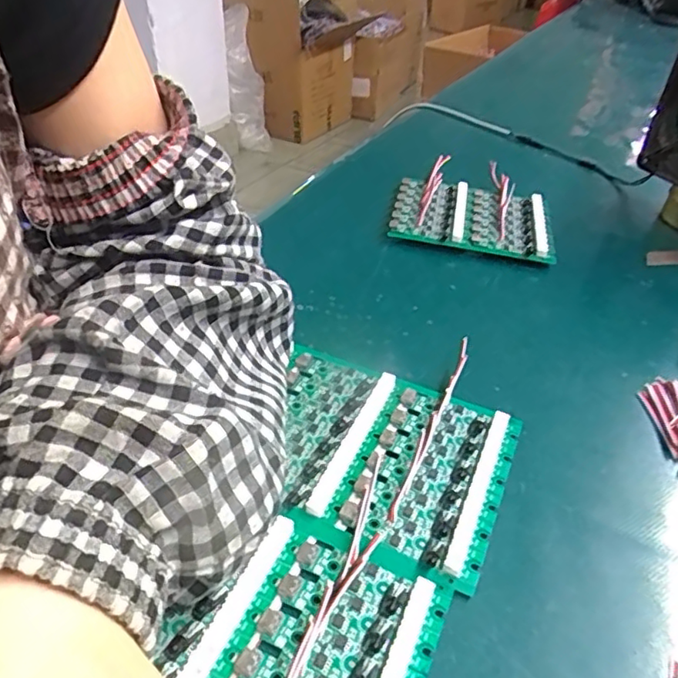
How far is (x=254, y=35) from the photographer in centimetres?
219.9

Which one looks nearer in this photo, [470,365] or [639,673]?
[639,673]

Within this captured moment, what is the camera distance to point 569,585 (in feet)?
0.81

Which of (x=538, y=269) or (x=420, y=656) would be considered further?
(x=538, y=269)

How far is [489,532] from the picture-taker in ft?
0.86

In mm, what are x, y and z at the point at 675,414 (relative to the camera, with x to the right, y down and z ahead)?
(179, 40, 317)

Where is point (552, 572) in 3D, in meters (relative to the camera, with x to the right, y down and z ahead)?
(0.090, 0.099, 0.252)

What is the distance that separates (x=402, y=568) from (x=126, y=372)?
13.5 cm

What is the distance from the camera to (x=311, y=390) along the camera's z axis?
32.5 centimetres

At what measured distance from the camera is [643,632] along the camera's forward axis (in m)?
0.23

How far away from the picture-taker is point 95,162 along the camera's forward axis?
24.5 centimetres

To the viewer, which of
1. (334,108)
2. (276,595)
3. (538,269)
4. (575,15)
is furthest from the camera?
(334,108)

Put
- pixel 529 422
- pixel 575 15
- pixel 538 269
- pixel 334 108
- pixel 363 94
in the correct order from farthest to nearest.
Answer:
pixel 363 94
pixel 334 108
pixel 575 15
pixel 538 269
pixel 529 422

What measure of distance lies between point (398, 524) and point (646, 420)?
15.9 centimetres

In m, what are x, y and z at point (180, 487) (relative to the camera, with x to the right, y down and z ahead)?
(-0.050, 0.047, 0.189)

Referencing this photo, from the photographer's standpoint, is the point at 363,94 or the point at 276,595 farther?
the point at 363,94

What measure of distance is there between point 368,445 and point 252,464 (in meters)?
0.09

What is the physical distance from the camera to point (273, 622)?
0.23 meters

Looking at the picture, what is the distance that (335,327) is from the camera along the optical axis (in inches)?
14.77

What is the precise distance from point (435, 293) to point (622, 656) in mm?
241

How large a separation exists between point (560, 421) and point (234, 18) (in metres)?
2.25

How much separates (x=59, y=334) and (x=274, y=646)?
0.457ft

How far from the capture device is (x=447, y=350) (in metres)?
0.36
